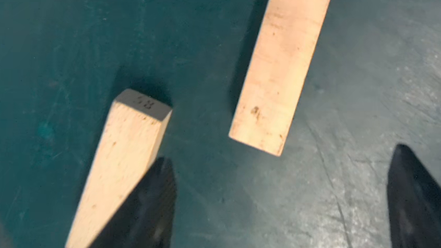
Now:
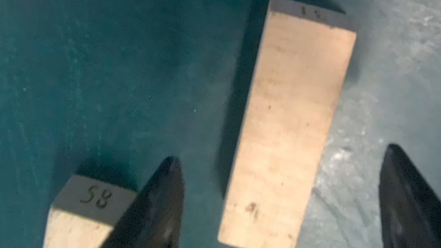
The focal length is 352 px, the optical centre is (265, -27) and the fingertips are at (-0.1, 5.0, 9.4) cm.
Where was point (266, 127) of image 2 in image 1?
[270, 48]
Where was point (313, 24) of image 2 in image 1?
out of view
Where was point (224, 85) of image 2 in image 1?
[242, 28]
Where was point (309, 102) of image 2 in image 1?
[300, 32]
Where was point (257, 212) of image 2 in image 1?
[258, 114]
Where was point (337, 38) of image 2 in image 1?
out of view
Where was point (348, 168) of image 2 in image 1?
[327, 101]
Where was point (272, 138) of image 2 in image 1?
[273, 57]
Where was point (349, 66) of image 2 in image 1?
[328, 8]
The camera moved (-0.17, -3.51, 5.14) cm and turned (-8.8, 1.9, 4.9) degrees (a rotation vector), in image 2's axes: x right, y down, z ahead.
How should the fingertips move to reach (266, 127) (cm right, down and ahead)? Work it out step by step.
Same point in image 1: (270, 48)
Lens distortion: small
With the camera's turn undone = (270, 48) rotated by (8.8, -1.9, -4.9) degrees = (262, -7)
Parallax in y = -7 - 127 = -134 px
Pixels from centre = -7 - (-27) = 20 px
Depth = (focal length * move down - pixels from centre * move ahead) / parallax = (352 * (-3.51) - 20 * 5.14) / (-134) = (-1235.52 - 102.8) / (-134) = -1338.32 / (-134) = 10.0 cm
Right of the camera: about 0.0 cm
Down from the camera: about 4.1 cm
From the fingertips = (right, down, depth) - fingertips = (0.0, 4.1, 10.0) - (-0.1, 5.0, 9.4) = (0.1, -0.9, 0.6) cm
Would closing now pinch that exact spot? maybe
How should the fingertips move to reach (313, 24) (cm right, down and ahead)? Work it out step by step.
Same point in image 1: out of view, so can't triangulate
Depth by eye: about 9.5 cm
Right of the camera = (x - centre x) * depth / focal length = (313 - 265) * 9.5 / 352 = 1.3 cm
Down from the camera = (y - centre y) * depth / focal length = (24 - (-27)) * 9.5 / 352 = 1.4 cm
From the fingertips = (right, down, depth) - fingertips = (1.3, 1.4, 9.5) - (-0.1, 5.0, 9.4) = (1.4, -3.6, 0.1) cm
Would closing now pinch that exact spot? no
